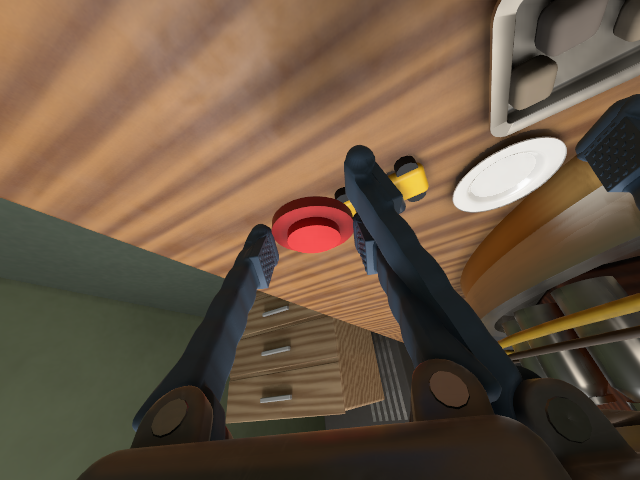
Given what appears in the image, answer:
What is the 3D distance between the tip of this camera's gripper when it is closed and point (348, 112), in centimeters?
15.2

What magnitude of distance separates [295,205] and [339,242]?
55 millimetres

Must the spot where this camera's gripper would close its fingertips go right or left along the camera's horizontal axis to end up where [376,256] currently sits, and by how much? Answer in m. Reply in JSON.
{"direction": "right", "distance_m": 0.037}

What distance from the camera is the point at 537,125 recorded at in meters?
0.284

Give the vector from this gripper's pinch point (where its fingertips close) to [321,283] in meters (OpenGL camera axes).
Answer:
(0.008, -0.117, -0.449)

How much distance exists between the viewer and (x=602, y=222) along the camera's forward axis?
29.3 cm

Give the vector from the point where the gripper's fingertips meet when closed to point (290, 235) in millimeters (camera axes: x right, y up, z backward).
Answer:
(-16, 1, 16)

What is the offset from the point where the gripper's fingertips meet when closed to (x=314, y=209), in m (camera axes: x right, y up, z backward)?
(0.001, 0.017, 0.026)

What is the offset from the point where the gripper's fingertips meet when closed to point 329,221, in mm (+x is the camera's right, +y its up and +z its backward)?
(10, 11, 18)

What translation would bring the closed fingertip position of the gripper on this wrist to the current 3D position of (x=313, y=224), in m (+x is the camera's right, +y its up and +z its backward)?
(0.000, 0.008, 0.023)

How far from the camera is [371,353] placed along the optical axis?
1704mm

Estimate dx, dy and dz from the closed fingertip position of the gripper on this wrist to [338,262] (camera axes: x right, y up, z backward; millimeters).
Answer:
(46, -52, -357)

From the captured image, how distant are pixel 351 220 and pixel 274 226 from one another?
5.3cm

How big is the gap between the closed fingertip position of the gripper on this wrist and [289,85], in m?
0.149

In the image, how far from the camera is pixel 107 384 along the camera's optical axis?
2.037 m

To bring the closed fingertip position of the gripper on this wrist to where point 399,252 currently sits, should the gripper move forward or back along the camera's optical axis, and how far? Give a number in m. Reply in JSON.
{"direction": "back", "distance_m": 0.080}

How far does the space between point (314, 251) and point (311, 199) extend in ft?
0.157

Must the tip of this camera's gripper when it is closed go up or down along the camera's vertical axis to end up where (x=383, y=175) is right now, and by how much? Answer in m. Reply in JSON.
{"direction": "up", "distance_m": 0.029}

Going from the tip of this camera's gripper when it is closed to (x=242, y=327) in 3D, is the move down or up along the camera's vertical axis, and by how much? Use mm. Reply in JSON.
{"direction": "down", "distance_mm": 45}

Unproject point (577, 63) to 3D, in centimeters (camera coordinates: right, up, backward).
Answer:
(24.6, 16.9, -22.7)
